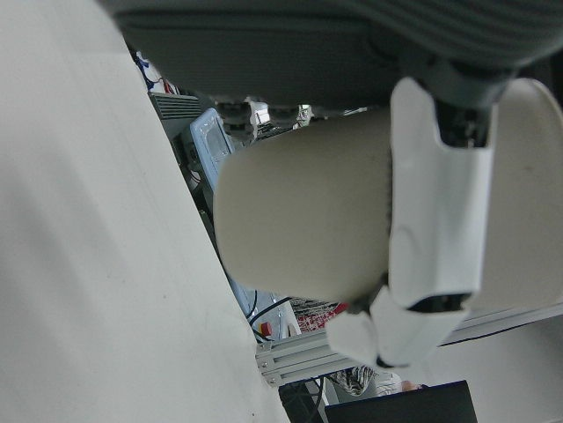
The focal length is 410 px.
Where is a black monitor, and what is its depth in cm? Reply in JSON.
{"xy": [444, 403], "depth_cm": 85.9}
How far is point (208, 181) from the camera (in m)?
0.640
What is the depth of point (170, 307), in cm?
41.5
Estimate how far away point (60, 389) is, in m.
0.252
